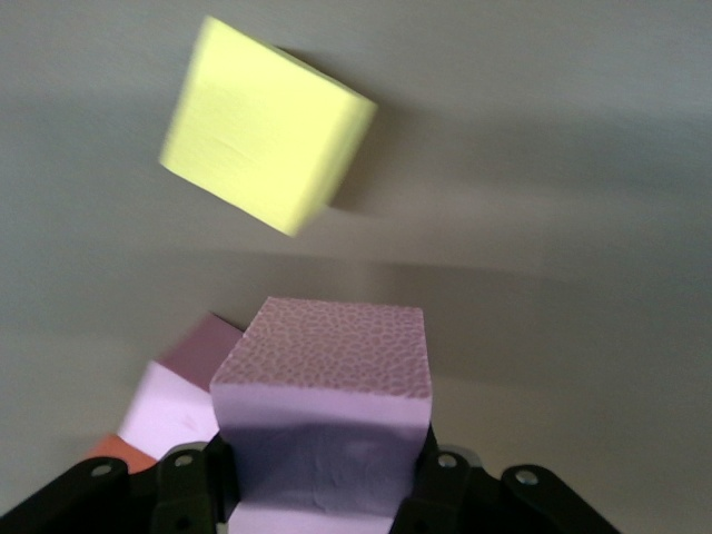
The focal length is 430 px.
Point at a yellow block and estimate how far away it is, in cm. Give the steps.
Position in the image: (265, 134)
Edge pixels: (224, 198), (294, 58)
Apparent size = √((294 − 224)² + (198 − 58)²) = 157 px
Actual size ≈ 5.9 cm
Depth = focal length × actual size / apparent size = 430 × 5.9 / 157 = 16.2 cm
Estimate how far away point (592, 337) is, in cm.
24.1
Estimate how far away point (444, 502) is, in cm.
9.3
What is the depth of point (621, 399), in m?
0.25
